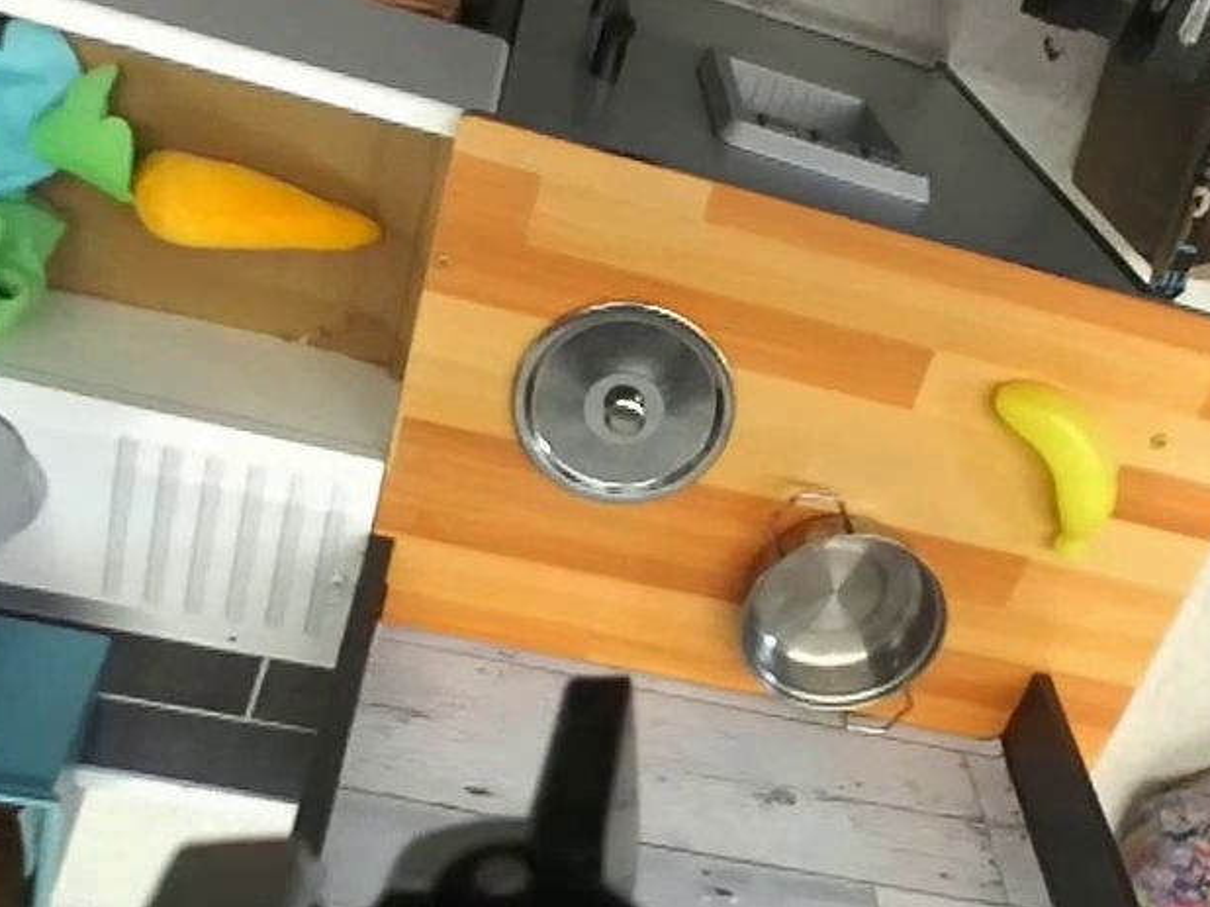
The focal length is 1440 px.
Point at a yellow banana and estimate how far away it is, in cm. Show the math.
Location: (1060, 463)
Edge pixels: (1029, 380), (1098, 538)
Size in pixels = √((1098 - 1029)² + (538 - 380)²) = 172 px
Real size ≈ 8.4 cm
Depth = focal length × real size / size in pixels = 1440 × 8.4 / 172 = 70.3 cm
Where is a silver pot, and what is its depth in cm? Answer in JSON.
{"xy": [844, 620], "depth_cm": 71.4}
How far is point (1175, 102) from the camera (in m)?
0.965
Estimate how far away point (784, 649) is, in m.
0.713
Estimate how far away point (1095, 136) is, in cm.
110.9
